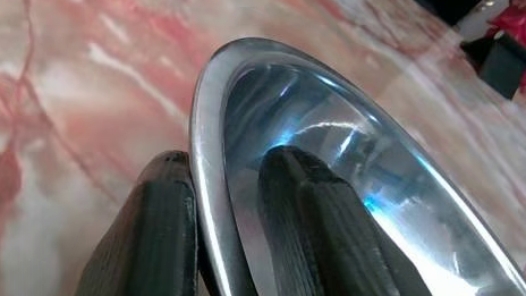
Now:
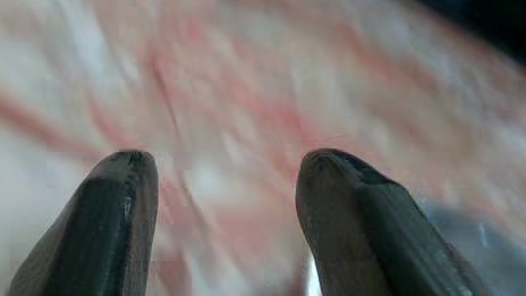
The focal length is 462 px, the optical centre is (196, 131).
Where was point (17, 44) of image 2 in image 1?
out of view
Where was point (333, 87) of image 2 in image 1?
[228, 5]
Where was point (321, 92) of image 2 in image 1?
[213, 8]
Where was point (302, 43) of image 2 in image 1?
out of view
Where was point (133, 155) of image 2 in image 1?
on the gripper
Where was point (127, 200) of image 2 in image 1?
on the gripper
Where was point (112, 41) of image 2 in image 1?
out of view
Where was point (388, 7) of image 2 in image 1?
out of view
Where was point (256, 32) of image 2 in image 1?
out of view
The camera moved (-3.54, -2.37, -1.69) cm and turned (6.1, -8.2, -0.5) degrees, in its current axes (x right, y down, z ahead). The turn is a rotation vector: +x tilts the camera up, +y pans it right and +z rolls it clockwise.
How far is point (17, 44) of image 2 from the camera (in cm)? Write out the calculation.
In image 1: out of view, so can't triangulate
Depth by eye ≈ 24.3 cm
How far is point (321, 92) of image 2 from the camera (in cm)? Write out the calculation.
In image 1: (213, 8)
Lens distortion: small
Without the rotation = (213, 8) rotated by (-6.1, 8.2, 0.5) degrees = (280, 58)
Disparity in x = 280 - 321 = -41 px
Pixels from centre = 280 - 196 = 84 px
Depth = (focal length · move right - pixels from centre · move ahead) / disparity = (462 · (-3.54) - 84 · (-1.69)) / (-41) = (-1635.48 - (-141.96)) / (-41) = -1493.52 / (-41) = 36.4 cm
